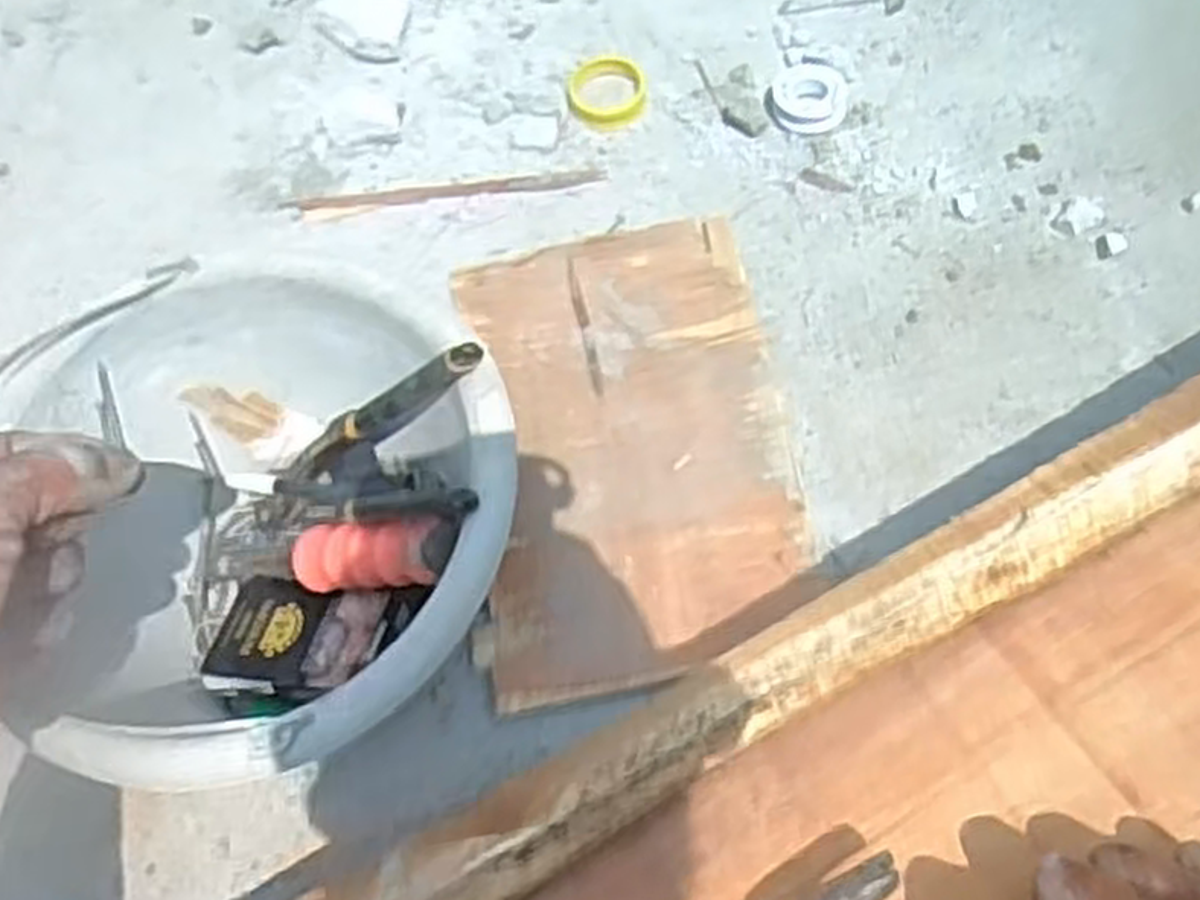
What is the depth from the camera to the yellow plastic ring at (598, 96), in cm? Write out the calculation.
Edges: (565, 91), (646, 91)
Physical size across the line of sight: about 5.8 cm
Size in pixels = 646 - 565 = 81 px
Focal length: about 1190 px
Distance = focal length * physical size / size in pixels = 1190 * 5.8 / 81 = 85.2 cm
